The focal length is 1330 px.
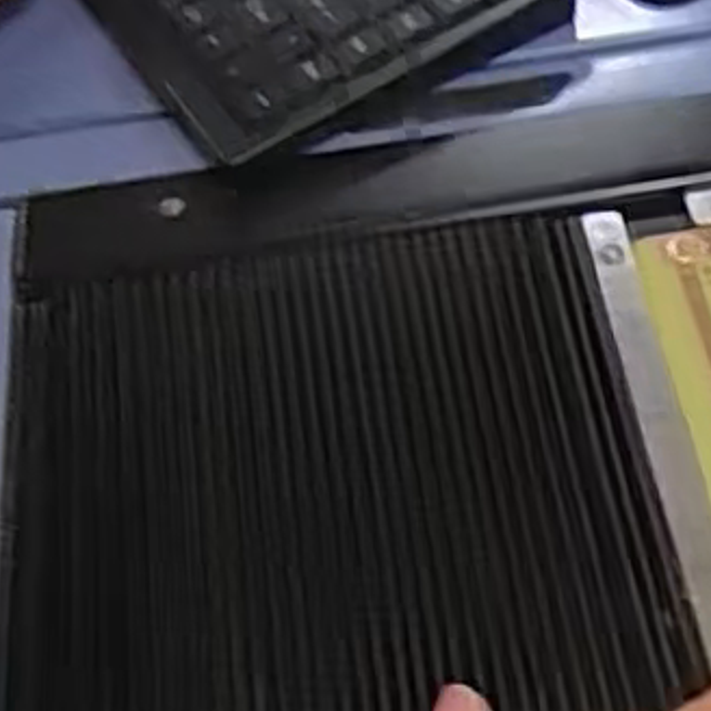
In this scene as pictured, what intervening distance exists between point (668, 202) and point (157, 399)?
6.82 inches

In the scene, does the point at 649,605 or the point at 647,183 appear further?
the point at 647,183

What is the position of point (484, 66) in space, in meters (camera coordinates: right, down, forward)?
(0.045, -0.102, 0.458)

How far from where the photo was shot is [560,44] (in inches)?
18.28

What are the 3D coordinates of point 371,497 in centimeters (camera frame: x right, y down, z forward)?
(0.5, 4.0, 38.4)

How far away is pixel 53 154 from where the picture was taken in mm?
462

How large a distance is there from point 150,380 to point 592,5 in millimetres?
206

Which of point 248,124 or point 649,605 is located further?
point 248,124

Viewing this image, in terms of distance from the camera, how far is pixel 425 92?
448 millimetres

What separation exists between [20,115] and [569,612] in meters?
0.260

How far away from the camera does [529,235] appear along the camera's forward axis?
1.371 feet

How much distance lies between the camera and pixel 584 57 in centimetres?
46.4

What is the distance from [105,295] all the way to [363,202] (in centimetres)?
8.8

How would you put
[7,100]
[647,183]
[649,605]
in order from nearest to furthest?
1. [649,605]
2. [647,183]
3. [7,100]

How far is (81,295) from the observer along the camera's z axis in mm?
425

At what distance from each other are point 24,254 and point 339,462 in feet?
0.425

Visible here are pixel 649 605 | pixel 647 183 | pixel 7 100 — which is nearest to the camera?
pixel 649 605

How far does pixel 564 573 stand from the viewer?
0.357m

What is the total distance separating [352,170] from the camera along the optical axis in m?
0.444

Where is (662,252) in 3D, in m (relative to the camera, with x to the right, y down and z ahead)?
(0.097, -0.032, 0.411)

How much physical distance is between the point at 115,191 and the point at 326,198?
0.229 ft

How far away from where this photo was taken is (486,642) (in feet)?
1.177

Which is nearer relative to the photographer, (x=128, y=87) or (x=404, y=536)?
(x=404, y=536)
